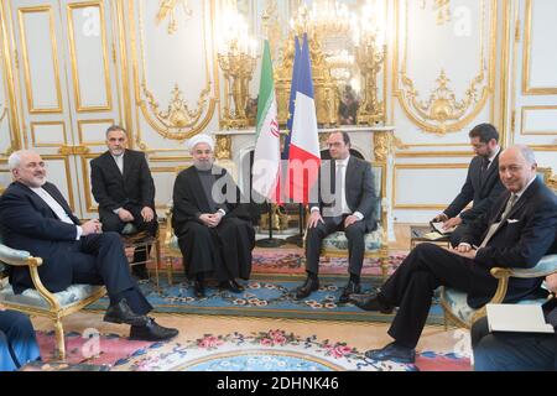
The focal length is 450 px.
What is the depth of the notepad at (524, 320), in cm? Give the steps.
Edges: (487, 324), (552, 325)
True size ≈ 26.5 cm
Size in the image = sqrt((552 - 487)^2 + (325 - 324)^2) = 65 px
Depth = focal length * true size / size in the image = 450 * 26.5 / 65 = 183.5 cm
